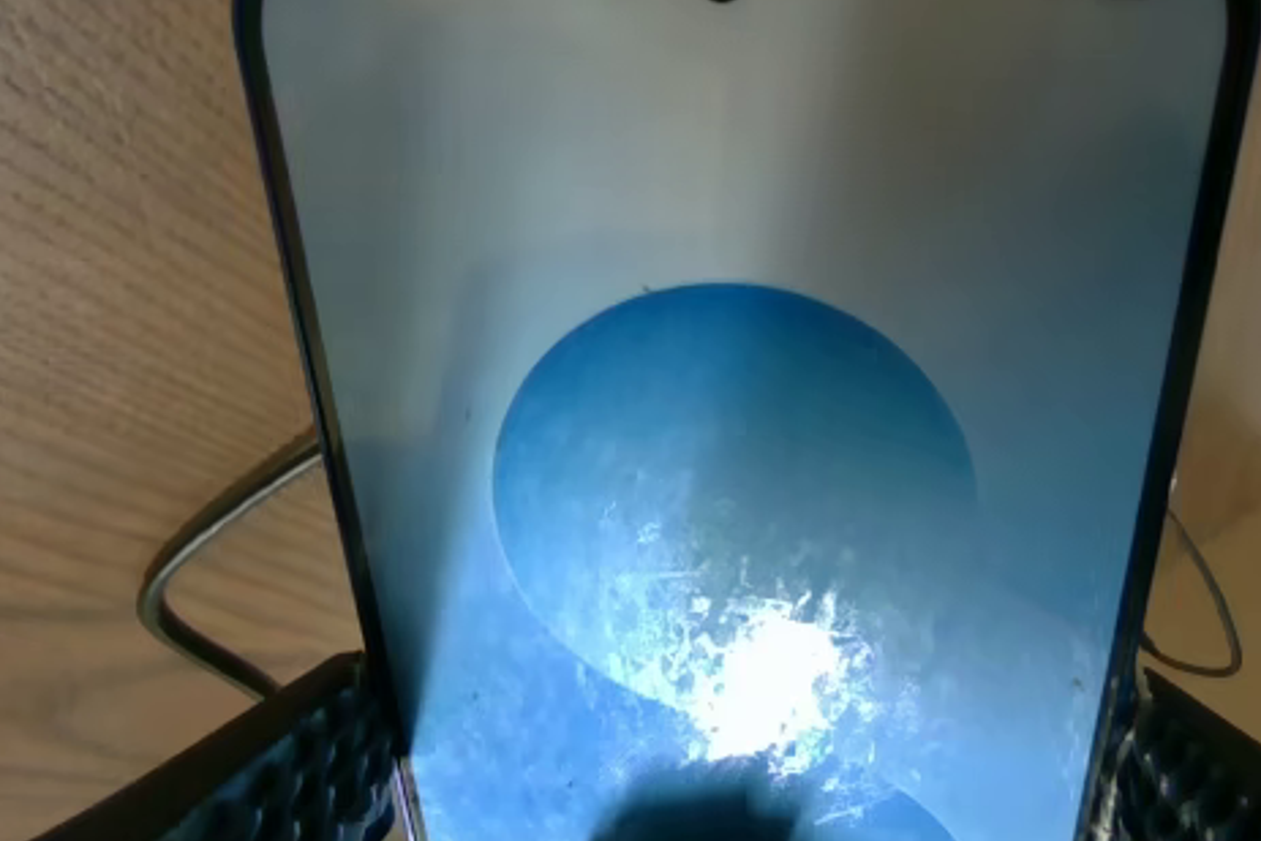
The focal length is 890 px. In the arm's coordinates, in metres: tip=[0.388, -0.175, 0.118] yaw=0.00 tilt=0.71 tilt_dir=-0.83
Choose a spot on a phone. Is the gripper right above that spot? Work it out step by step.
Phone: at (750, 189)
Going straight down, the gripper lands at: (744, 716)
Gap right in the picture ~ 0.015 m
Gap up in the picture ~ 0.046 m
Picture right, in the arm's axes = (cos(yaw), sin(yaw)) = (cos(0.00), sin(0.00)) = (1.000, 0.000)
Picture up, in the arm's axes = (-sin(yaw), cos(yaw)) = (0.000, 1.000)
Move = gap right * picture right + gap up * picture up = 0.015 * (1.000, 0.000) + 0.046 * (0.000, 1.000) = (0.015, 0.046) m
New position = tip + move = (0.388, -0.175) + (0.015, 0.046) = (0.403, -0.129) m
Length of the move = sqrt(0.015**2 + 0.046**2) = 0.048 m
Lined up (within 0.02 m)? 0.048 >= 0.02, so no
